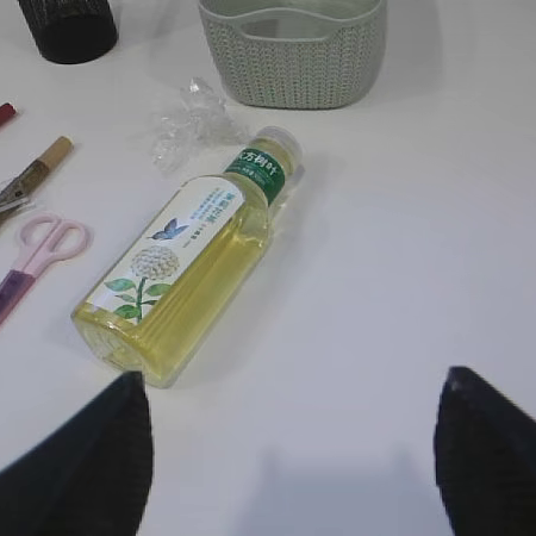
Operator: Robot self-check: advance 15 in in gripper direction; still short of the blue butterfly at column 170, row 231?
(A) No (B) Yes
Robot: A
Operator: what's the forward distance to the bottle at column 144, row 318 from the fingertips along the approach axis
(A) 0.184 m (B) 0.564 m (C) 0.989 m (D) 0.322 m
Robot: A
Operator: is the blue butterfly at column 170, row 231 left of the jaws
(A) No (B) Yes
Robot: B
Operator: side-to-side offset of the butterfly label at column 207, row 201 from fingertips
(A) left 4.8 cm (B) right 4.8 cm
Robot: A
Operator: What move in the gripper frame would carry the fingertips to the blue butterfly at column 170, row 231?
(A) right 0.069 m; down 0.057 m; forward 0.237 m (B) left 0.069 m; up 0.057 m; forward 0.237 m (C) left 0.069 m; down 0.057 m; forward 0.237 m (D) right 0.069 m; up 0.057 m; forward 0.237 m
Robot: C
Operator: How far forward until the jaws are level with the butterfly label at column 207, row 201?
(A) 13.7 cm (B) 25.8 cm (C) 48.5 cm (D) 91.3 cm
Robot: B
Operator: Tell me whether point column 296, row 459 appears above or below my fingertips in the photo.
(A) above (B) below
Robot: B
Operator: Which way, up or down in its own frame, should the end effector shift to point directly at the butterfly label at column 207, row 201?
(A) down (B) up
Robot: A
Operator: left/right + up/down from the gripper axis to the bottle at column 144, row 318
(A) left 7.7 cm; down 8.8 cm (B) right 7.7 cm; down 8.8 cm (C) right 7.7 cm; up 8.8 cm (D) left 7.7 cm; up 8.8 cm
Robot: A
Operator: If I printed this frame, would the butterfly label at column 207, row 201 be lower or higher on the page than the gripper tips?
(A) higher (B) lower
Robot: A
